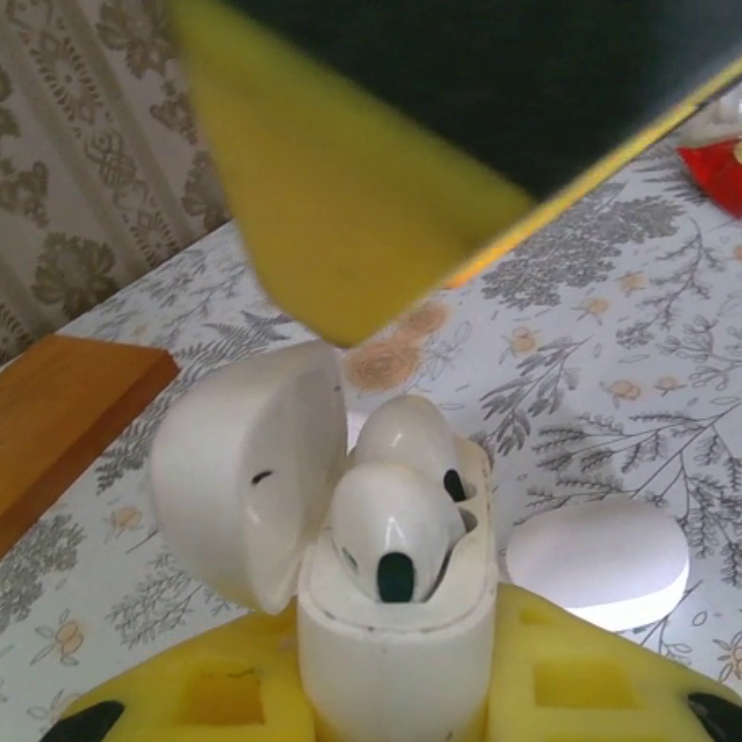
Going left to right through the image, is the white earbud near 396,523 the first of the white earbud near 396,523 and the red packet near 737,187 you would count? yes
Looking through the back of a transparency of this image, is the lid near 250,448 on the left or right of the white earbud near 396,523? right
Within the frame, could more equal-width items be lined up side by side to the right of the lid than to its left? yes
